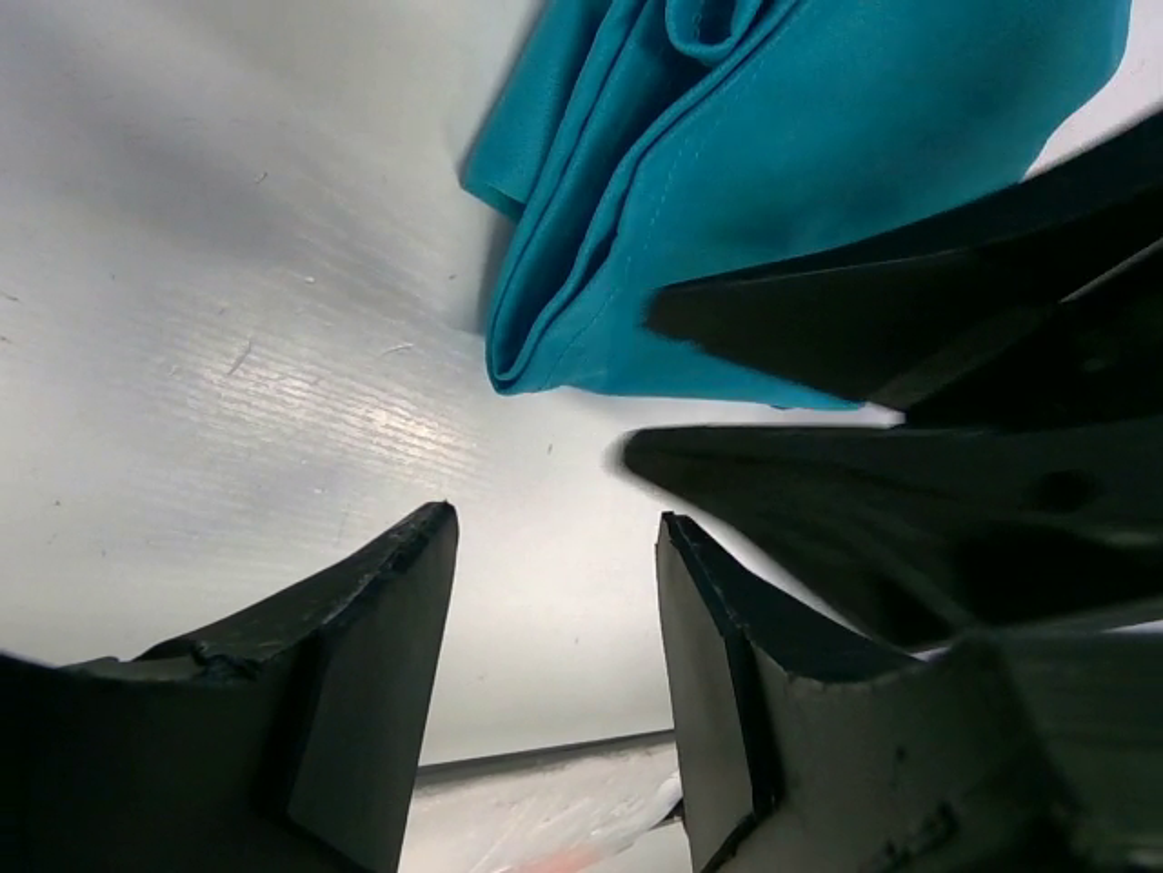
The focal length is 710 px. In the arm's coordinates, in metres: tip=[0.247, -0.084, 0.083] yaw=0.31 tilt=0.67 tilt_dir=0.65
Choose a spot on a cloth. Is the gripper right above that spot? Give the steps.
Cloth: at (667, 140)
Spot straight below the gripper: (399, 362)
Offset right in the picture ≈ 0.071 m
Offset up in the picture ≈ 0.053 m
Picture right, in the arm's axes = (cos(yaw), sin(yaw)) = (cos(0.31), sin(0.31)) = (0.952, 0.305)
Picture up, in the arm's axes = (-sin(yaw), cos(yaw)) = (-0.305, 0.952)
Move = offset right × picture right + offset up × picture up = 0.071 × (0.952, 0.305) + 0.053 × (-0.305, 0.952) = (0.051, 0.072) m
New position = tip + move = (0.247, -0.084) + (0.051, 0.072) = (0.298, -0.012) m
Length of the move = √(0.051² + 0.072²) = 0.088 m
Lined up (within 0.02 m)? 0.088 ≥ 0.02, so no
